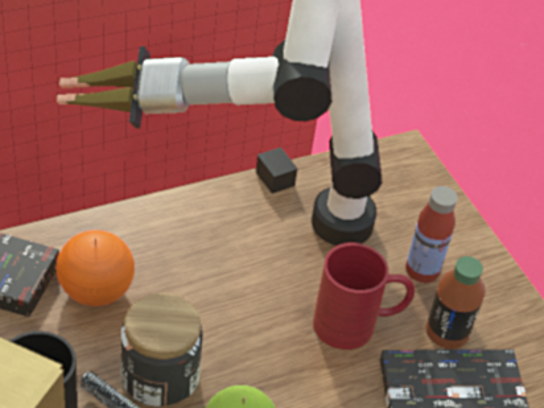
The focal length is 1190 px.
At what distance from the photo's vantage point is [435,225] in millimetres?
1325

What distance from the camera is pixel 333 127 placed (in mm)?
1313

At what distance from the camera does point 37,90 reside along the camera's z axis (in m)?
1.62

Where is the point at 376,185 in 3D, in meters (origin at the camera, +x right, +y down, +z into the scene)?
(0.119, -0.021, 1.349)

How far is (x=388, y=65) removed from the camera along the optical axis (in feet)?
9.54

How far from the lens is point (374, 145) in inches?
53.35

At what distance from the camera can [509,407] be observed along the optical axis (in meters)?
1.25

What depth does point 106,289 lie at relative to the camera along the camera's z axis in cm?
127.6

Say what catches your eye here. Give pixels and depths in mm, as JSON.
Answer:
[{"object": "bottle", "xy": [456, 304], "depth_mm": 1271}, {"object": "block", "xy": [276, 170], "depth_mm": 1453}]

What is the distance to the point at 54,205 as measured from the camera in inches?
70.18

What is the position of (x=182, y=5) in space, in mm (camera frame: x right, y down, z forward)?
(-118, -264, 1620)
